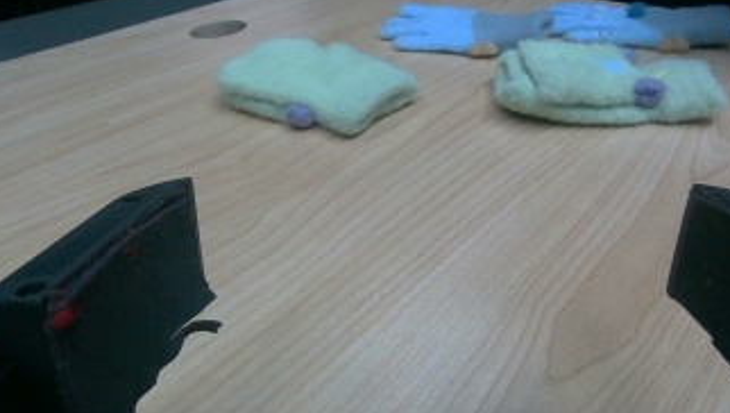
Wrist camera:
Q1. What distance separates the spot at (x=128, y=137) from the camera? Use millimeters.
A1. 286 millimetres or so.

Q2. How much distance lies between the spot at (x=159, y=10) and the spot at (x=62, y=3), point to point? Use millimeters.
A2. ~264 millimetres

Q3. Which would the camera see as farther away: the spot at (x=379, y=352) or the spot at (x=62, y=3)?
A3. The spot at (x=62, y=3) lies farther out.

Q4. So how far is the spot at (x=588, y=318) from the spot at (x=12, y=330)? Use millimeters.
A4. Roughly 151 millimetres in a straight line.

Q5. The spot at (x=159, y=10) and the spot at (x=209, y=368): which of them is farther from the lens?
A5. The spot at (x=159, y=10) is deeper.

Q6. Less than 89 millimetres from the camera: is that where the spot at (x=588, y=318) is?
A6. no

Q7. Estimate depth: the spot at (x=12, y=330). Use millimeters.
A7. That's 61 millimetres.

